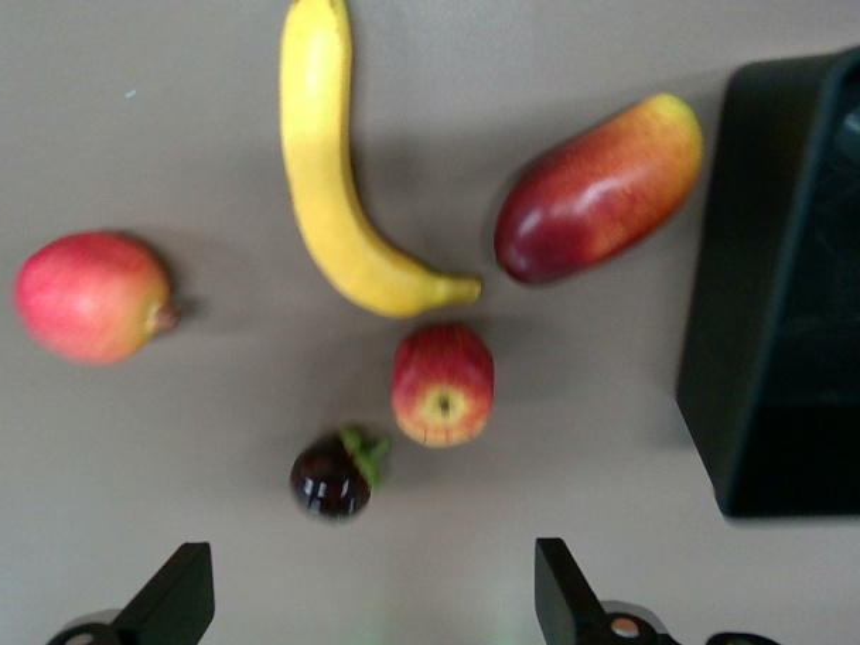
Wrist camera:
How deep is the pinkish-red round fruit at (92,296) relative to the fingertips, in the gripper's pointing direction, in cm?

15 centimetres

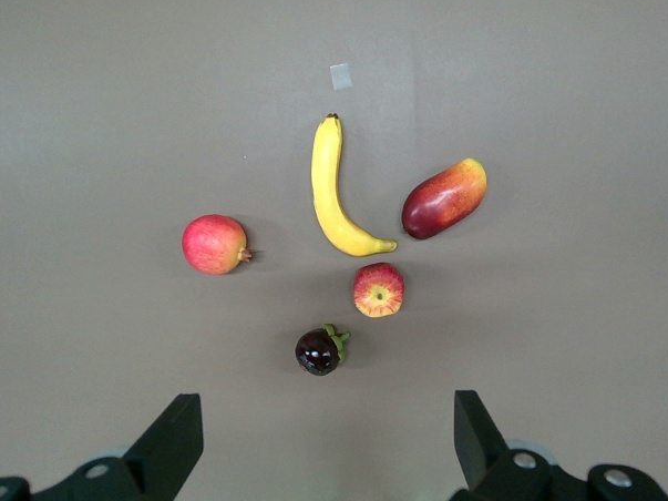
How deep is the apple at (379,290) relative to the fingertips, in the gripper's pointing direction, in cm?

36 centimetres

